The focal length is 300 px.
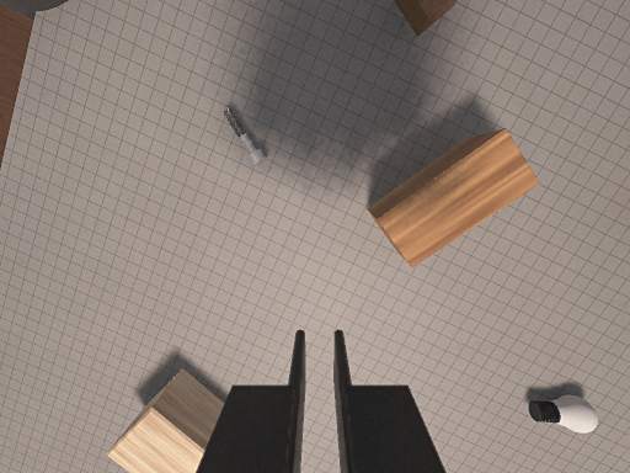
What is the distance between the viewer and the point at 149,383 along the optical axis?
21.4 cm

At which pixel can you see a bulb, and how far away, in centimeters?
(565,413), 18.2 centimeters

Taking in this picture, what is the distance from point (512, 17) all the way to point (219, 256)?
212 millimetres

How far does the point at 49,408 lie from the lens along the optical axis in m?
0.223

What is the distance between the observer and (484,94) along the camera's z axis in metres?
0.165

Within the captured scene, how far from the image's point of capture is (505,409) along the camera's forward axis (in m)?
0.201

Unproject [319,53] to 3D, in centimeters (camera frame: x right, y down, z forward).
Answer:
(0.2, -10.1, 16.6)

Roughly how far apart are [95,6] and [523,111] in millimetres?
246

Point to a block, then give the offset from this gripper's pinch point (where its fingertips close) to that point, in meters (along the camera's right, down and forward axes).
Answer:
(453,195), offset (0.060, -0.056, 0.040)

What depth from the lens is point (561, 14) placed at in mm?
156

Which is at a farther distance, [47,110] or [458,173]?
[47,110]

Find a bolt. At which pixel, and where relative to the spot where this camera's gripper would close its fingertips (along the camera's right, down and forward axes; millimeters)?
(245, 138), offset (-41, -93, 75)

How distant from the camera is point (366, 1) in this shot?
16.0cm

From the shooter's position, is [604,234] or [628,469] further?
[628,469]

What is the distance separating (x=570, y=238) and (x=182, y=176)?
0.235 meters

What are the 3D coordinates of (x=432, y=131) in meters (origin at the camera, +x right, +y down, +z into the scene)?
(0.067, -0.060, 0.170)

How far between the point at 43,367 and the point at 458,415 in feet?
0.969

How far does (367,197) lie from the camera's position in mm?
180

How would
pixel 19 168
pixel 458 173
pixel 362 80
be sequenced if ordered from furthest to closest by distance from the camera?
1. pixel 19 168
2. pixel 362 80
3. pixel 458 173

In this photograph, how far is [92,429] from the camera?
0.225 m
